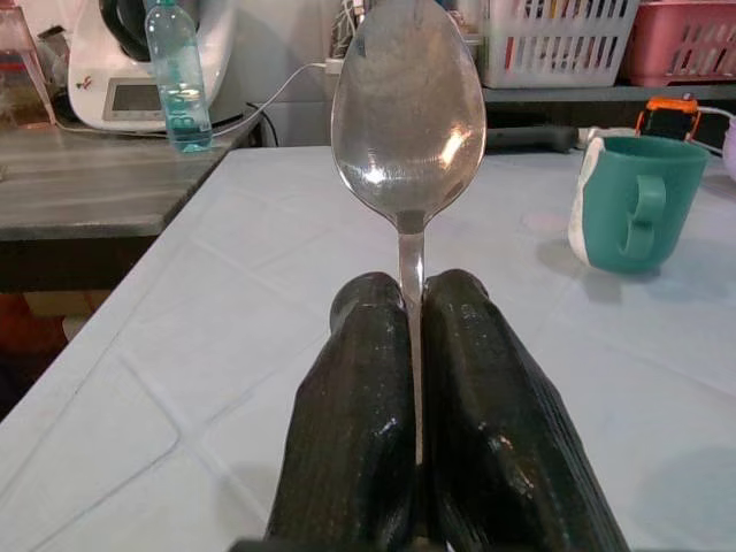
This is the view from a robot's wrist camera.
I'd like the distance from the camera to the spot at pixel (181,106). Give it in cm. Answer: About 70.7 cm.
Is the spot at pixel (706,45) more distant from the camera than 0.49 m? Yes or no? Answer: Yes.
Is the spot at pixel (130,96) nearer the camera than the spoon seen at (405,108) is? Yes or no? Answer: No.
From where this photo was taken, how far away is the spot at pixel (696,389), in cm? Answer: About 23.8 cm.
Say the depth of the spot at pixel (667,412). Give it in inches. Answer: About 8.8 in.
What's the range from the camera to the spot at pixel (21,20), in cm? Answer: About 86.4 cm.
